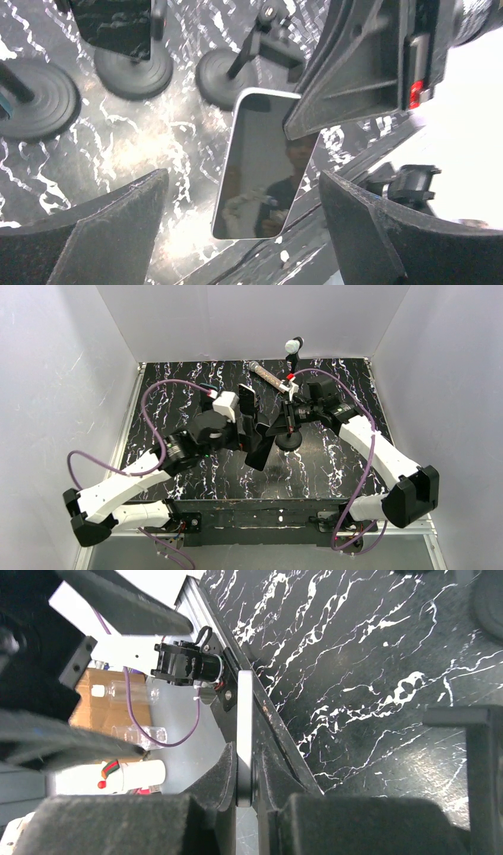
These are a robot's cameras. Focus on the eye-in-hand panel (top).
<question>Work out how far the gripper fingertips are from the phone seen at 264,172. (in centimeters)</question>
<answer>6.1 cm</answer>
